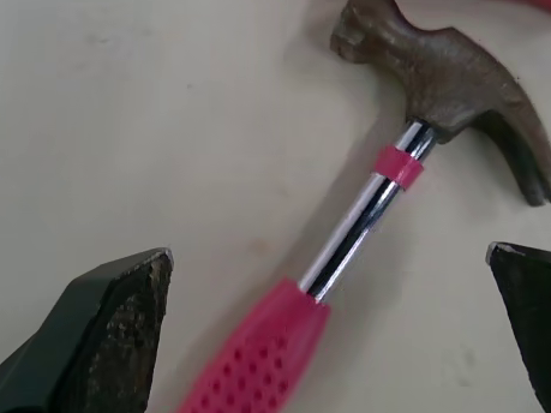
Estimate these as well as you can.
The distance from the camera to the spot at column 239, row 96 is 12.8 centimetres.
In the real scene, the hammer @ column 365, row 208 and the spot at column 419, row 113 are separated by 2.8 centimetres, point to point.
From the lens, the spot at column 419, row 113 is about 12.0 centimetres away.
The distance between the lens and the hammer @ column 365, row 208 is 12.0 centimetres.
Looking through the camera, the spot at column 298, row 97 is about 12.5 centimetres away.
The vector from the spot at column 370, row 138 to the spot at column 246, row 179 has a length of 3.4 centimetres.
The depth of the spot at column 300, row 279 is 12.3 centimetres.
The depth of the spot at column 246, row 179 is 12.5 centimetres.
